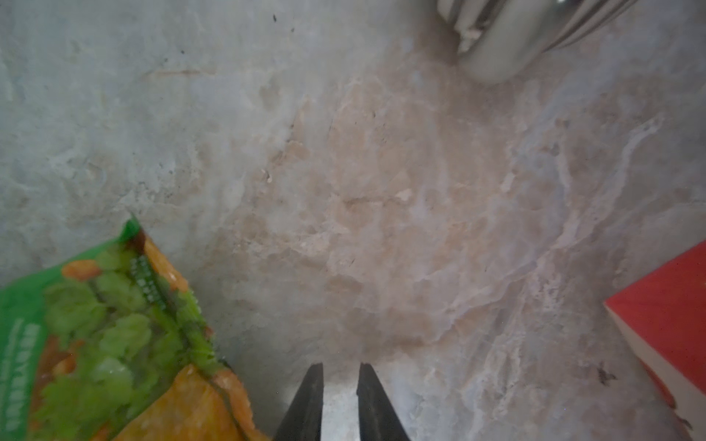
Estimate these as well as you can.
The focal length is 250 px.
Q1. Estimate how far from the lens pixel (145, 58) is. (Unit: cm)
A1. 11.9cm

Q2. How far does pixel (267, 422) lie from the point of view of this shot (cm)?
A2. 11.1cm

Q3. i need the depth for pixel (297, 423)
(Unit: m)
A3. 0.064m

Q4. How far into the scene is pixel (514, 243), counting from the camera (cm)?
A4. 12.5cm

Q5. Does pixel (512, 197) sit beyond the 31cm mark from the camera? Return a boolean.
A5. False

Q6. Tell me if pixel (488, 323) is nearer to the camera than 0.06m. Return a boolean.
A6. False

